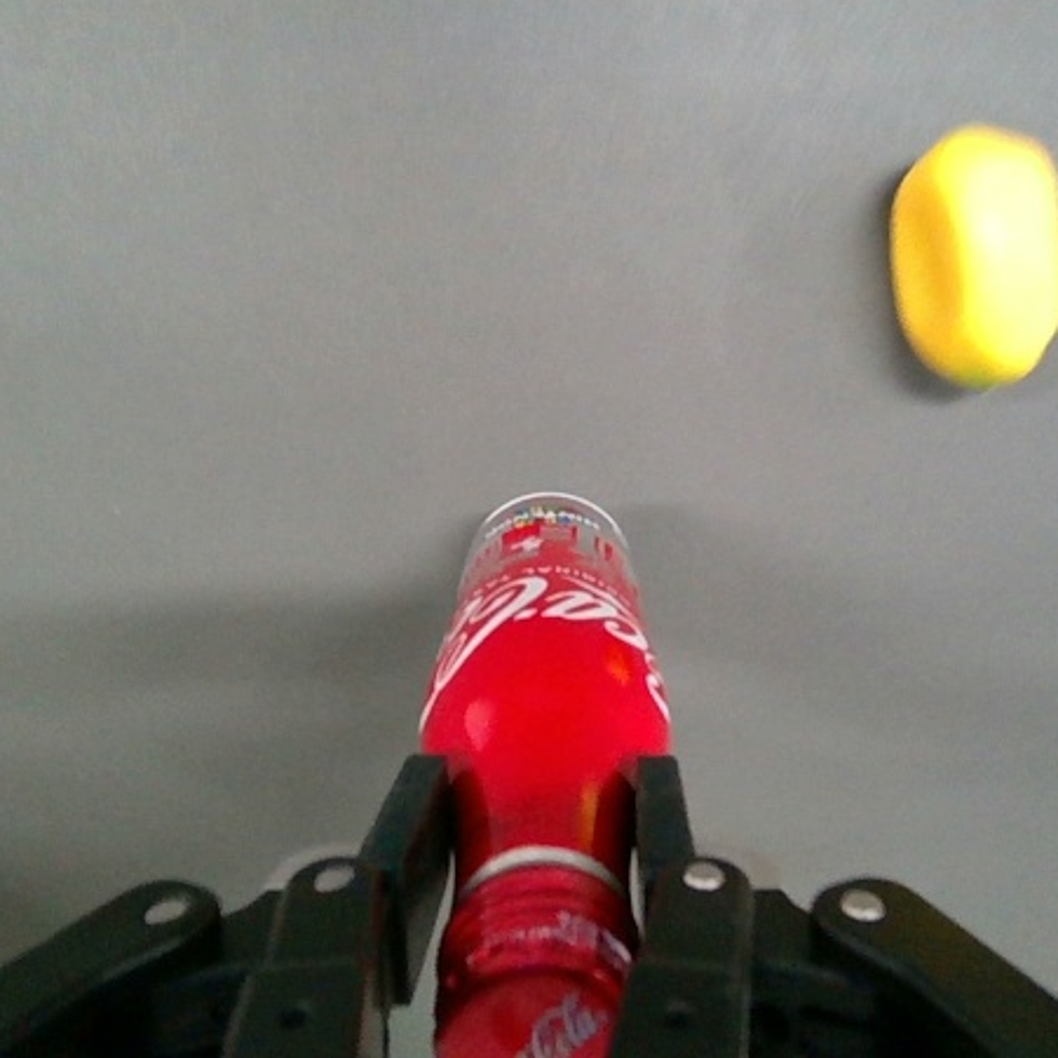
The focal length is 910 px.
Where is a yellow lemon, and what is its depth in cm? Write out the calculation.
Location: (979, 247)
Endpoints: (969, 127), (989, 386)
Apparent span = √((989 - 969)² + (386 - 127)²) = 260 px
Physical span ≈ 8.5 cm
Distance from the camera = focal length × physical span / apparent span = 910 × 8.5 / 260 = 29.8 cm
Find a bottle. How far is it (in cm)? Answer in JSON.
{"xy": [545, 688], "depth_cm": 15.5}
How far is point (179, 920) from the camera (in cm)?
10.4
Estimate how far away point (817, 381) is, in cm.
33.4
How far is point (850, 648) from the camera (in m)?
0.359
